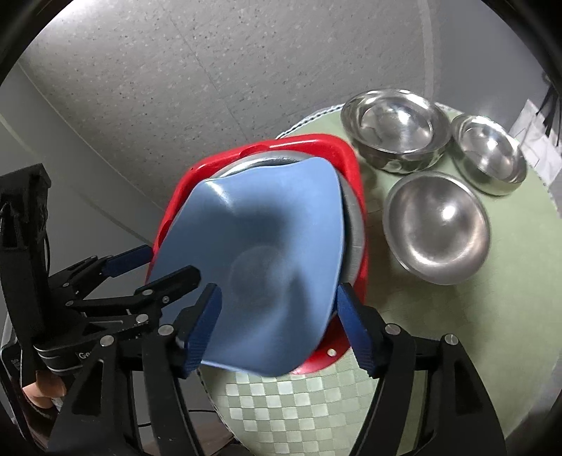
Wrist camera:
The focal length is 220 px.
**Question:** between the blue square plate seen at (x=260, y=267) and the steel bowl seen at (x=353, y=214) which is further from camera
**Answer:** blue square plate

**Question:** Distance of the green checked cloth seen at (x=302, y=410) relative to the red tub seen at (x=353, y=158)? I need it in mm. Number only.
**Answer:** 238

**Question:** Depth estimate for the surface at (x=223, y=148), please. I need it in mm. Number only.
**Answer:** 1047

**Question:** For this image, determine the depth of the green checked cloth seen at (x=302, y=410). I need it in mm. Number only.
**Answer:** 150

**Question:** How far into the scene is the surface at (x=150, y=217), counting from the camera? I need it in mm. Number only.
**Answer:** 1181

**Question:** How far from the camera would you say the red tub seen at (x=353, y=158) is? I need it in mm. Number only.
**Answer:** 178

**Question:** Guess how far the surface at (x=228, y=141) is from the lens. I need it in mm. Number only.
**Answer:** 1024

